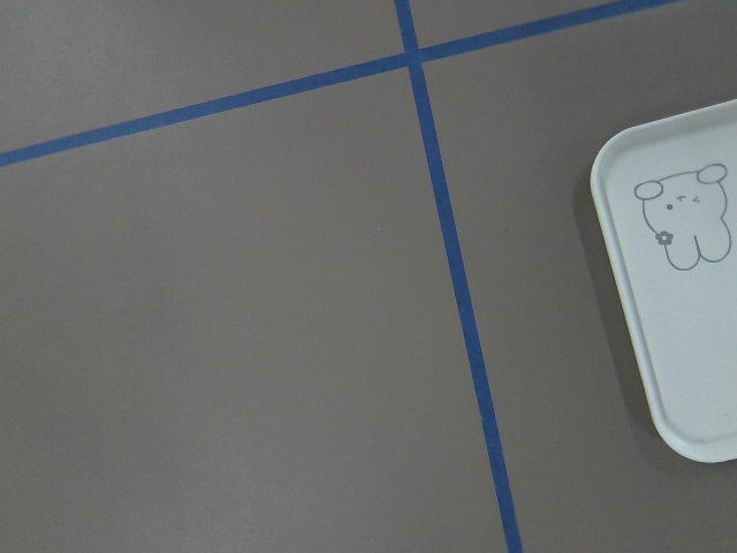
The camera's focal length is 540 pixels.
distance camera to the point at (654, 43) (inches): 14.0
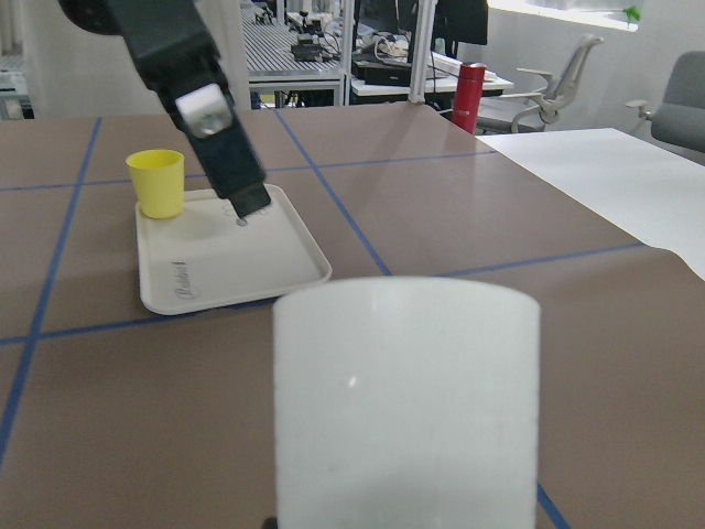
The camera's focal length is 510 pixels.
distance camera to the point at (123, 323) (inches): 21.4
